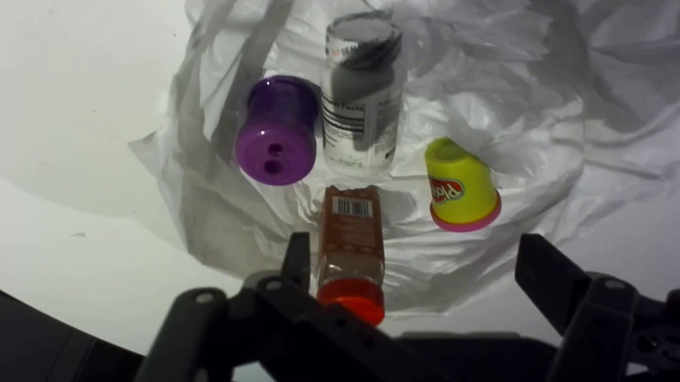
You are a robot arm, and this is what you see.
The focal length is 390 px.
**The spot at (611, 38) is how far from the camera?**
18.1cm.

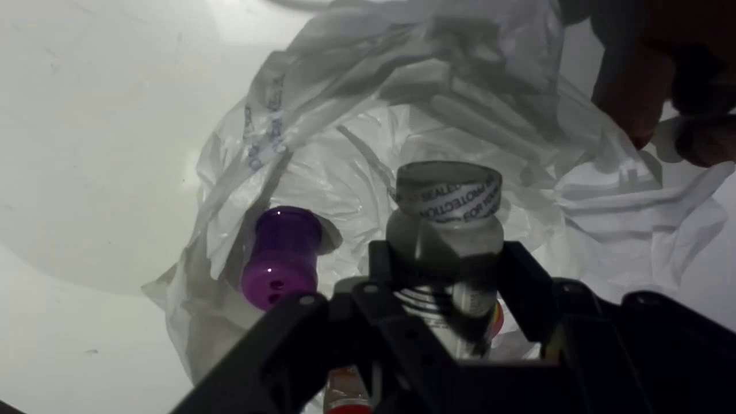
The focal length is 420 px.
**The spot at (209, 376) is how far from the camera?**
8.9cm.

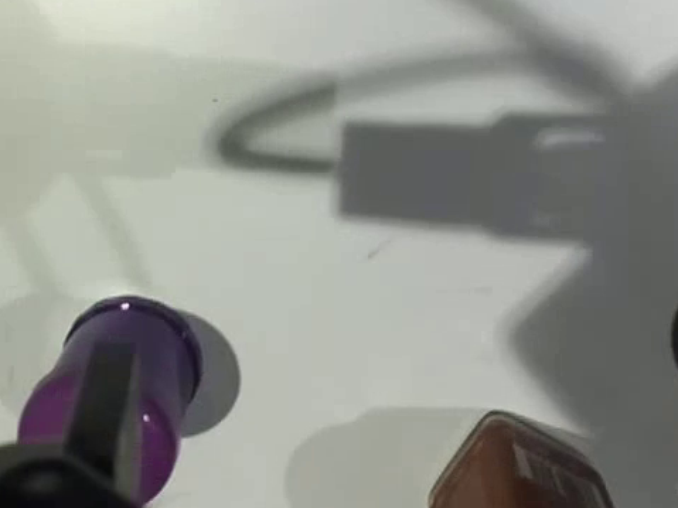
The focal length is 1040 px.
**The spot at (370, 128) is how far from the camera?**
30.8cm.

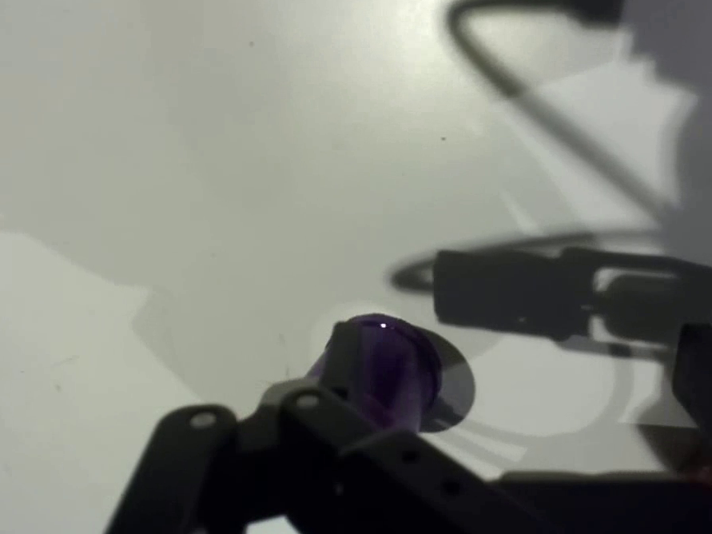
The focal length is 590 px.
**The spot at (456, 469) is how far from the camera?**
8.8cm.

